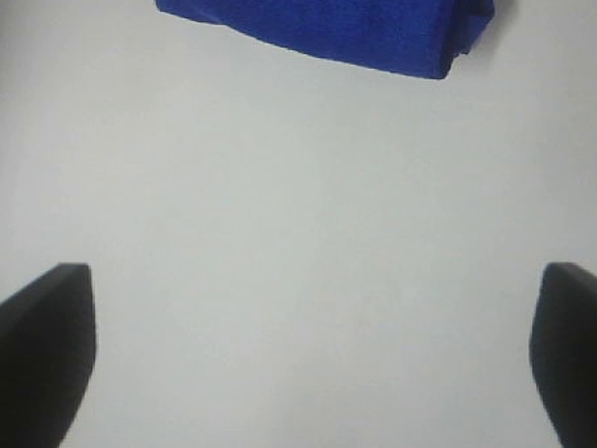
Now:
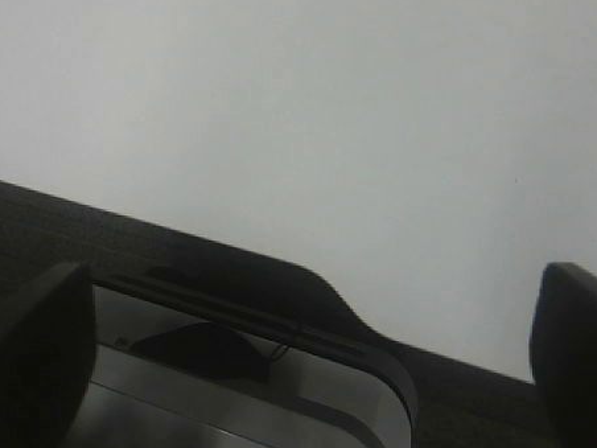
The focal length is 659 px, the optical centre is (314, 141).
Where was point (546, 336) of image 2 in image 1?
on the gripper
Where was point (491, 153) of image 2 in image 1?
out of view
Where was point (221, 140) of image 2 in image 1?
out of view
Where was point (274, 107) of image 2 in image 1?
out of view
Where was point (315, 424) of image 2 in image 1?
out of view
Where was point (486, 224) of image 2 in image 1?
out of view
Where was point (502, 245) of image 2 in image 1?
out of view
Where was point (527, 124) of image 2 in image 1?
out of view
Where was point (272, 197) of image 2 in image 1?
out of view
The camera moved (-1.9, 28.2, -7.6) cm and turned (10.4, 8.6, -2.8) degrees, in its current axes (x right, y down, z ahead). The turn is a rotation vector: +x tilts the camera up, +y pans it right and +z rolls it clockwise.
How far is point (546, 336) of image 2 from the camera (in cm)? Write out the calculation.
Match in image 1: it moves with the camera, so can't triangulate
Estimated depth: about 11.6 cm
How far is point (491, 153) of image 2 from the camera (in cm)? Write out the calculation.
Match in image 1: out of view, so can't triangulate
Estimated depth: about 36.9 cm
